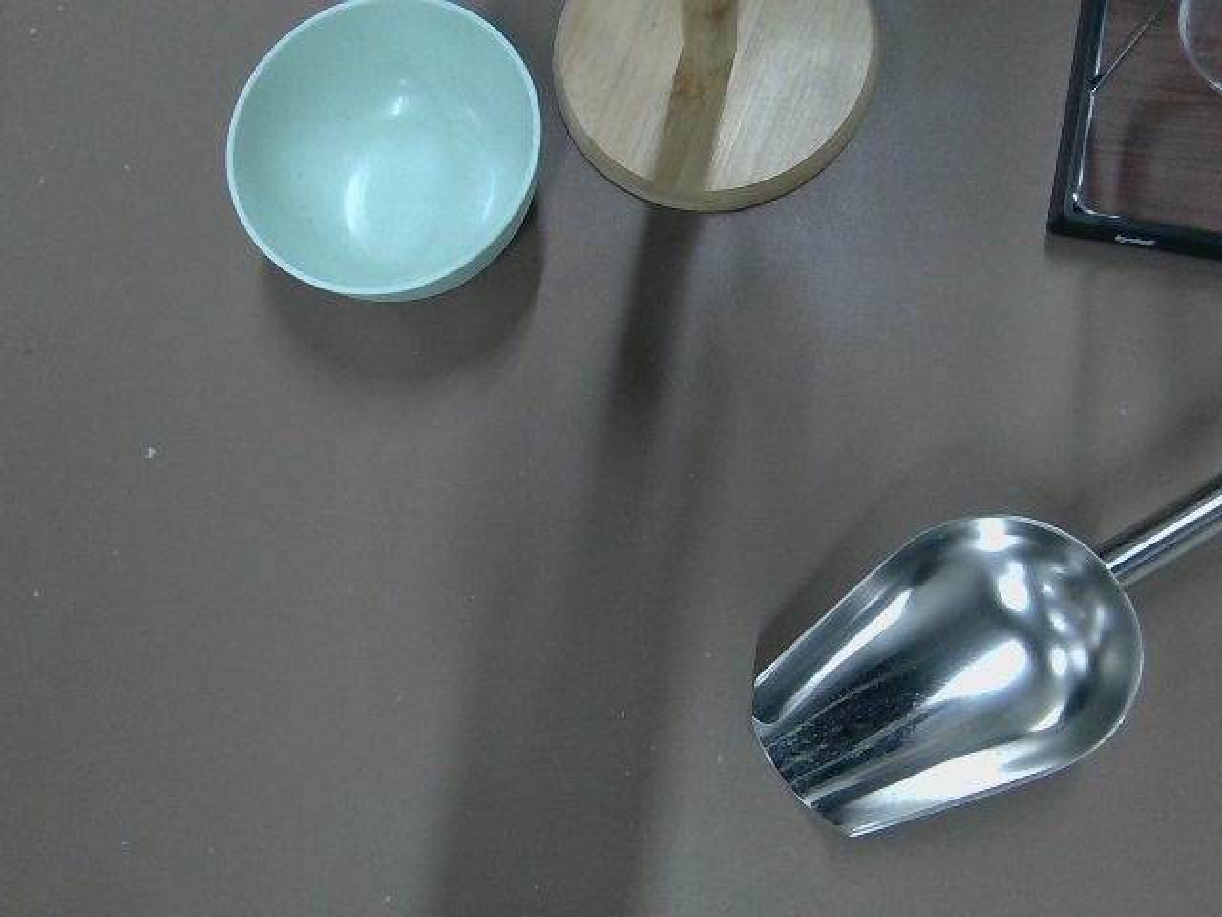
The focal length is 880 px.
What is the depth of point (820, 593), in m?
0.376
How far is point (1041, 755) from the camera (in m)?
0.325
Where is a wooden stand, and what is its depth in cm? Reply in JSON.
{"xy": [707, 104], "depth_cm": 40.2}
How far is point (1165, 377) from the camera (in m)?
0.373
